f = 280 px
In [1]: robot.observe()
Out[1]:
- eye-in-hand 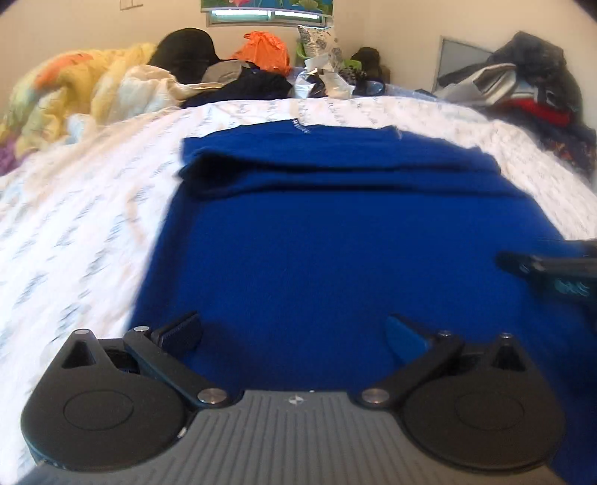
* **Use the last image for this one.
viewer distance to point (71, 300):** 150 mm
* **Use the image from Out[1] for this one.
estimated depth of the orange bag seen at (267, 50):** 1199 mm
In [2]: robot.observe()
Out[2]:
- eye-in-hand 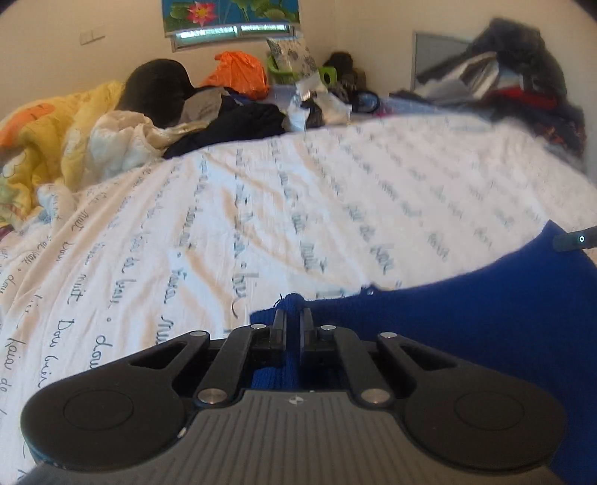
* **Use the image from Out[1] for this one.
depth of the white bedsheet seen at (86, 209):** 239 mm
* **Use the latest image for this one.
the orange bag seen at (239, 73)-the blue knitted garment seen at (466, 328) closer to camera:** the blue knitted garment
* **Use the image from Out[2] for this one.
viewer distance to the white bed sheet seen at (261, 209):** 330 mm
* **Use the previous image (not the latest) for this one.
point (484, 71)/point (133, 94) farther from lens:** point (484, 71)
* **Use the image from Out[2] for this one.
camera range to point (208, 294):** 231 mm
